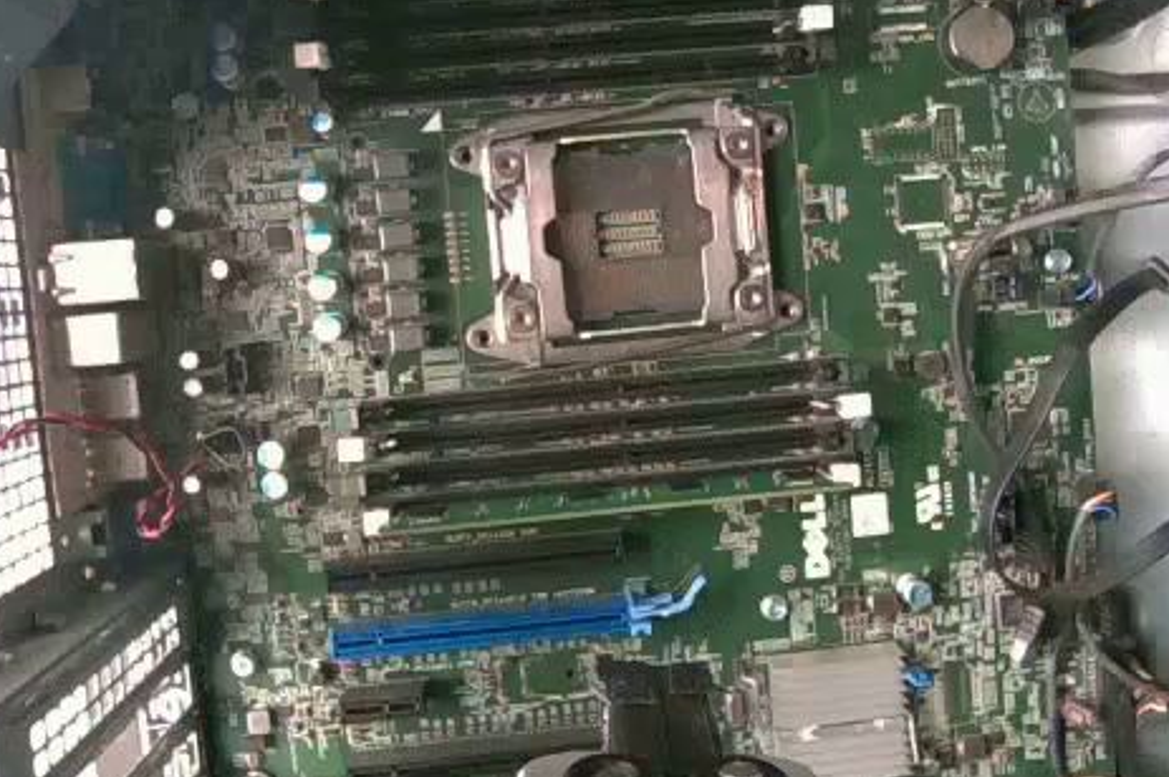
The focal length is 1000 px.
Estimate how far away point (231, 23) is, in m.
0.302
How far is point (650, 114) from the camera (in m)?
0.306
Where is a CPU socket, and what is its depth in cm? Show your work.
Position in the image: (624, 210)
Edge pixels: (490, 243), (767, 220)
Size in the image = sqrt((767 - 490)^2 + (243 - 220)^2) = 278 px
True size ≈ 8.5 cm
Depth = focal length * true size / size in the image = 1000 * 8.5 / 278 = 30.6 cm
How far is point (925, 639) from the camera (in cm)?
31.6
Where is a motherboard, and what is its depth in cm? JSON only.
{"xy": [556, 245], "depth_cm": 30.5}
